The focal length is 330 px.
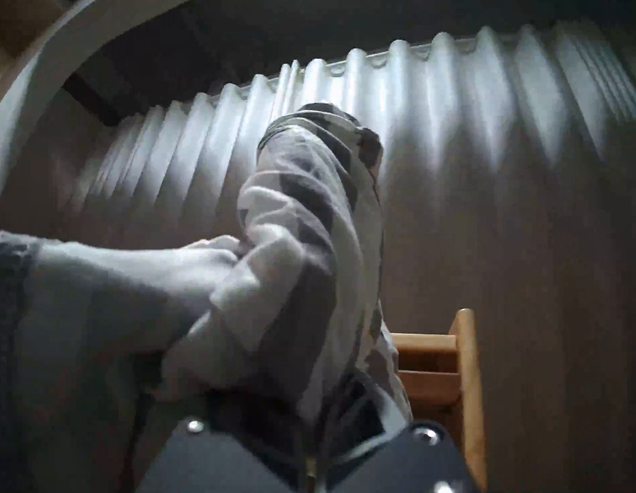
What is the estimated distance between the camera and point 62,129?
213.1cm

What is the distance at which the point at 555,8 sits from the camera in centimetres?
155.4

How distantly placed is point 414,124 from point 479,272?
750mm

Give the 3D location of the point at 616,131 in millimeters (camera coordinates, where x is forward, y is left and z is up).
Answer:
(1100, -1177, 471)

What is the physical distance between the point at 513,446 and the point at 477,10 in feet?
7.37

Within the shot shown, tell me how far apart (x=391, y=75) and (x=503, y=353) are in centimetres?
139.2

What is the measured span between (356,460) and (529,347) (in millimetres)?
1080

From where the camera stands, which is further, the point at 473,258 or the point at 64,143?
the point at 64,143

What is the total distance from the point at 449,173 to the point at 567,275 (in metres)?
0.57

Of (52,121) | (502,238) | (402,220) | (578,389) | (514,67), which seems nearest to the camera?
(578,389)

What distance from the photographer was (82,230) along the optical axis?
192.9 centimetres

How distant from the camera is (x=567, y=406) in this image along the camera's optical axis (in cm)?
79.8

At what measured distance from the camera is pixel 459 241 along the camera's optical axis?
1.14 meters

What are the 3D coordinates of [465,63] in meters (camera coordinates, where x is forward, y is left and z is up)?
(1.563, -0.737, 0.924)

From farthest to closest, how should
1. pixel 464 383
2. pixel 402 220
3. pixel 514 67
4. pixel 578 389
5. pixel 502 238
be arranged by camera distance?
pixel 514 67 > pixel 402 220 > pixel 502 238 > pixel 578 389 > pixel 464 383

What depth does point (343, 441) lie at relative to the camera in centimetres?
7.5

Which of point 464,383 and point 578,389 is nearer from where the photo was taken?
point 464,383

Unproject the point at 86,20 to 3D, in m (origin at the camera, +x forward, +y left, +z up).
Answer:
(1.223, 1.013, 1.019)

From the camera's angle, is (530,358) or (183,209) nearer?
(530,358)

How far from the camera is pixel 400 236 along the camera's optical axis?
122.4 centimetres

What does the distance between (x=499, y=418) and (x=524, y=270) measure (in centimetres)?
47.2

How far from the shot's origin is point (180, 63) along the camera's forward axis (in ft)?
8.29

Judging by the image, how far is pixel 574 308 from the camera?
0.91m
